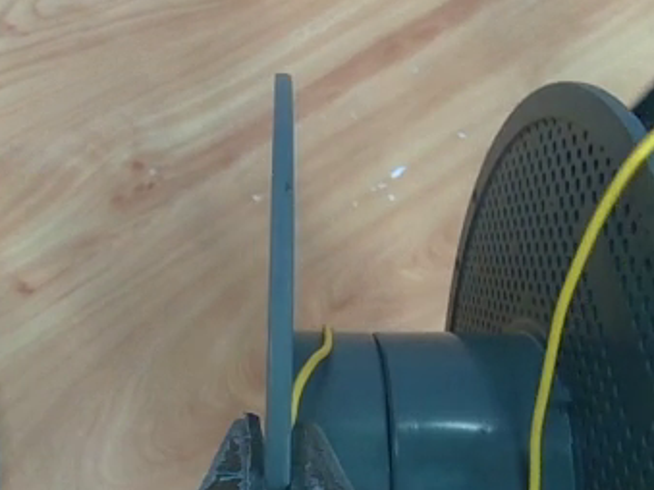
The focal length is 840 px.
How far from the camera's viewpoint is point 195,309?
0.39 m

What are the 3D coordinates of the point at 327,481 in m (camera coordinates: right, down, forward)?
(0.000, 0.031, 0.107)

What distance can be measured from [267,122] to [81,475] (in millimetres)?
188

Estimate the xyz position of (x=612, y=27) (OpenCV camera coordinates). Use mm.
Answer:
(146, -111, 452)

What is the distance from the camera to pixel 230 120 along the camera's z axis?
1.347ft

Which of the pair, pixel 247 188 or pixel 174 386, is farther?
pixel 247 188

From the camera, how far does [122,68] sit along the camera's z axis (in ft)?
1.34

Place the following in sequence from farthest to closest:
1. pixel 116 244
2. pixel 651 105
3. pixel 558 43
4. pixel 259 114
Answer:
pixel 558 43
pixel 259 114
pixel 116 244
pixel 651 105

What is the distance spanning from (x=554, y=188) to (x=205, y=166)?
0.24 metres

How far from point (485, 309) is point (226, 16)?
253mm

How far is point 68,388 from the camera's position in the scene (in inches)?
14.54

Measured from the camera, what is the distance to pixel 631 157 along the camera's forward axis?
152 mm

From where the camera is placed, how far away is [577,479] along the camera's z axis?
162mm

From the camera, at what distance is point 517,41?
0.44 m

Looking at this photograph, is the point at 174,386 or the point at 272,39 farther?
the point at 272,39

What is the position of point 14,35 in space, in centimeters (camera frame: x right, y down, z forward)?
(-15.1, -10.0, 40.5)

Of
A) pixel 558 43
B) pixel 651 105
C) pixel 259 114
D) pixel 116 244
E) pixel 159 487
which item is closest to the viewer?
pixel 651 105

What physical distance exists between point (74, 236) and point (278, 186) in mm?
275

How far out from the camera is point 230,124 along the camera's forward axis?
0.41 metres

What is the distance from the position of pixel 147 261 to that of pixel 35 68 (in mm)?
108

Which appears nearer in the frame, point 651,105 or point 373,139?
point 651,105

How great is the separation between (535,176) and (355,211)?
0.706 feet

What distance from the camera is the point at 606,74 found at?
44.5 cm
